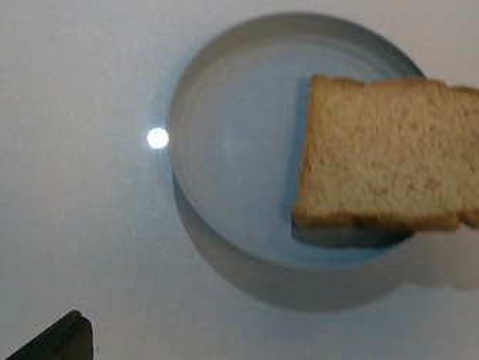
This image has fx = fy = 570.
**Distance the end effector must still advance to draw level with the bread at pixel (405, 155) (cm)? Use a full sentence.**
Along the gripper's pointing direction, the bread at pixel (405, 155) lies ahead of the fingertips by 26.6 cm.

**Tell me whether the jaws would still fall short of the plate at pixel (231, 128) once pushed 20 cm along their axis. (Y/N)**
Y

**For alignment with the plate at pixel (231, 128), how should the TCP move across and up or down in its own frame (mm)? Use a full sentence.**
It's 36 mm to the left and 78 mm down in the gripper's frame.

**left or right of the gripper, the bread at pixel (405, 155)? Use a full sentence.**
In this image, the bread at pixel (405, 155) sits on the gripper's right.

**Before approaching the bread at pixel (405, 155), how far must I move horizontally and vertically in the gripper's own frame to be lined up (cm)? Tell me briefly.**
Shift 7.9 cm to the right and 8.3 cm down.

